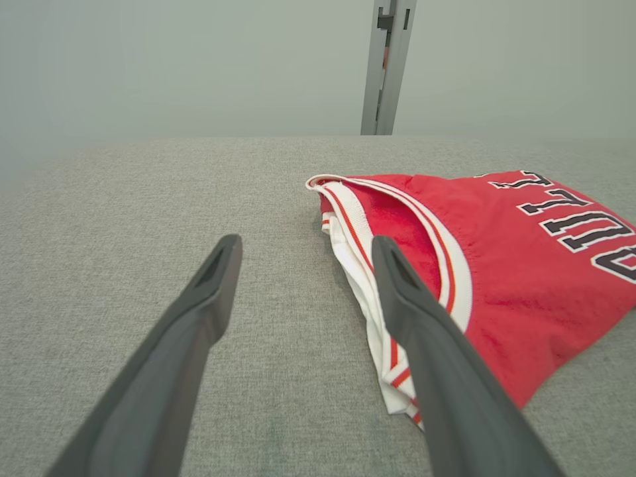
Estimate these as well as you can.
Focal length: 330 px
Query: What depth would a depth sensor at the camera report for point 485,190? Measure in millimetres. Just the number.
Result: 241
Query: Depth of point 142,320 from the viewer? Measure in millimetres. Just the number.
Result: 195
Query: How far away from the viewer does point 396,87 sit? Measure in millimetres. Just the number.
Result: 685
Query: Find which of point 172,244 and point 522,26 lies farther from the camera.
Result: point 522,26
Query: What depth does the camera see point 232,21 at? Measure in millimetres. Just the number.
Result: 573
Query: What distance separates point 13,156 from the camera? Measure in millimetres. Just the number.
Result: 682
